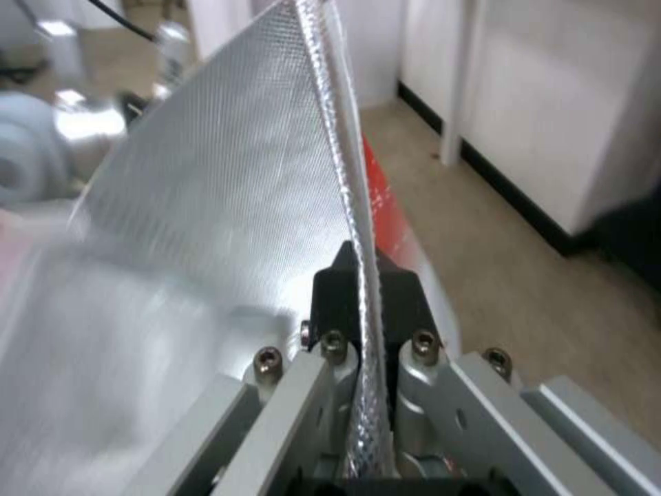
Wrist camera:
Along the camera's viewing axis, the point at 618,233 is 85.8 centimetres out.
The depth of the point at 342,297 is 10.9 centimetres.
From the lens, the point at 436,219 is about 103.0 centimetres away.
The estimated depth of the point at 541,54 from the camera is 86.0 centimetres.
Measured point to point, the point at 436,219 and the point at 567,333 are 40.5 centimetres apart.
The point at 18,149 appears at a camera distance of 32.6 centimetres.
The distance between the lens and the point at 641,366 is 71.9 centimetres.
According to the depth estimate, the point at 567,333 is 77.1 centimetres from the camera.
